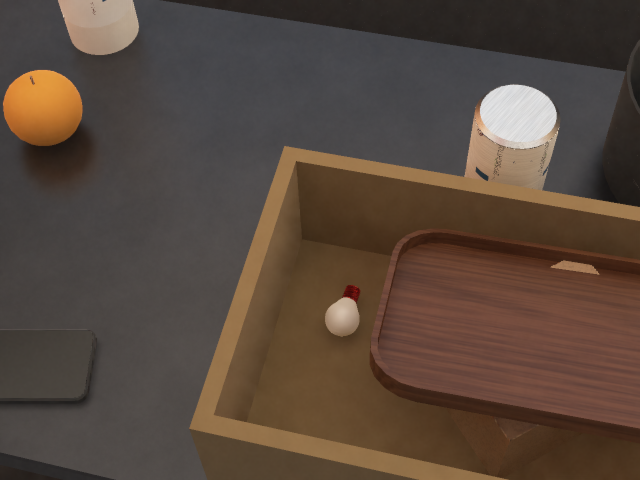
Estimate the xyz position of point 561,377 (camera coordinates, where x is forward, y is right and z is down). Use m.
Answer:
(0.683, 0.171, 0.097)

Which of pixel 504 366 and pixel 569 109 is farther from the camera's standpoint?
pixel 569 109

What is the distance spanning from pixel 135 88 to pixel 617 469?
604 mm

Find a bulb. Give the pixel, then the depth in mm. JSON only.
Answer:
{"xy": [344, 313], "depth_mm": 820}

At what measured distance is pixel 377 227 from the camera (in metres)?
0.85

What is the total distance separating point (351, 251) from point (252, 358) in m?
0.17

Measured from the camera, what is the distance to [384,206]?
2.707 ft

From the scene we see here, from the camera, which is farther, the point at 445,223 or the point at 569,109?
the point at 569,109

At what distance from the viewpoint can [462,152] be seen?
0.95m

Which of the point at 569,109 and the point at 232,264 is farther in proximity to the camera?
the point at 569,109

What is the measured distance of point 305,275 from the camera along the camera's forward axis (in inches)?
34.54

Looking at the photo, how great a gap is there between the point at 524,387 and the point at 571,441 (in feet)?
0.45

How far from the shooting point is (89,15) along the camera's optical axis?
997 millimetres

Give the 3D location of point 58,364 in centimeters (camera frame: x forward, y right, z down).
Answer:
(82.8, -22.5, 10.7)

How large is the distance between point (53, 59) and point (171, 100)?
14.7cm

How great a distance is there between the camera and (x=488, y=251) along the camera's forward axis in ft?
2.58

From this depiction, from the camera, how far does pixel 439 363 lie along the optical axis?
0.69 metres

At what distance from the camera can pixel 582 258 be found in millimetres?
772
